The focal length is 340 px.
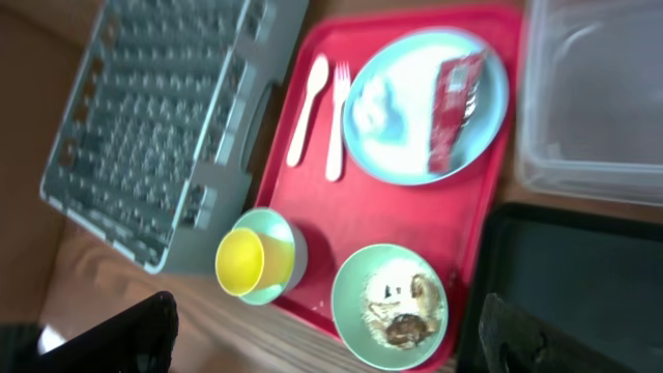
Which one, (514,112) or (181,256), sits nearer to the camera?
(514,112)

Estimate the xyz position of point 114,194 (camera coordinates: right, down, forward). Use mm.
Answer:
(-422, 18, 658)

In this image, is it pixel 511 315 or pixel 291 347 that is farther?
pixel 291 347

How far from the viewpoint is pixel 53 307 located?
781 millimetres

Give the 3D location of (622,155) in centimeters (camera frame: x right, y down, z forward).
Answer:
(25.8, -2.6, 29.2)

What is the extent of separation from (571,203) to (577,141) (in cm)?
5.9

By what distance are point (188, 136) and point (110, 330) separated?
0.557 metres

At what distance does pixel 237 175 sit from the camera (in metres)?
0.499

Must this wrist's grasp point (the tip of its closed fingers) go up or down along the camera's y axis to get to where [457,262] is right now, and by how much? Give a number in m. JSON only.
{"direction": "down", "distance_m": 0.045}

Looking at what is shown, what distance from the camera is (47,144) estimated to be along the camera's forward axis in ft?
2.631

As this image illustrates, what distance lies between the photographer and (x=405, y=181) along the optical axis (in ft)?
1.241

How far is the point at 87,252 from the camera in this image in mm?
745

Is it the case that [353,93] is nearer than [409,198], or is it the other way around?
[409,198]

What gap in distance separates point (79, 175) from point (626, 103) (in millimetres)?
919

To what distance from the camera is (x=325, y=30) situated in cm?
49.1

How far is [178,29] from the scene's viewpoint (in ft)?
2.020

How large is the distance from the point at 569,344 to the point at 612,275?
0.956 ft

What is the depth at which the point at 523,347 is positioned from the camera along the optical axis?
7.4 cm

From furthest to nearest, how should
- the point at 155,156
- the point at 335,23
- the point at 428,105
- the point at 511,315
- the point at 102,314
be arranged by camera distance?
the point at 102,314
the point at 155,156
the point at 335,23
the point at 428,105
the point at 511,315

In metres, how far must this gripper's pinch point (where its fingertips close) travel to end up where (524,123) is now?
0.228

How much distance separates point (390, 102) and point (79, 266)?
30.64 inches

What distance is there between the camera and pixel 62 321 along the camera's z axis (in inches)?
29.36

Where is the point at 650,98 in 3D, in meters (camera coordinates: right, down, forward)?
(0.279, -0.075, 0.289)

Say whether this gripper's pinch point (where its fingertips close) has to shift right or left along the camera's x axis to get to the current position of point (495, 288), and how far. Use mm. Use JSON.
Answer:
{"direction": "right", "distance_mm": 161}

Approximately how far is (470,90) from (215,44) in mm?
422

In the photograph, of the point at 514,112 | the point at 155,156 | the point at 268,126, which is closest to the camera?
the point at 514,112

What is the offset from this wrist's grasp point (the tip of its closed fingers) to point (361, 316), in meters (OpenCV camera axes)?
(0.036, 0.110, 0.276)
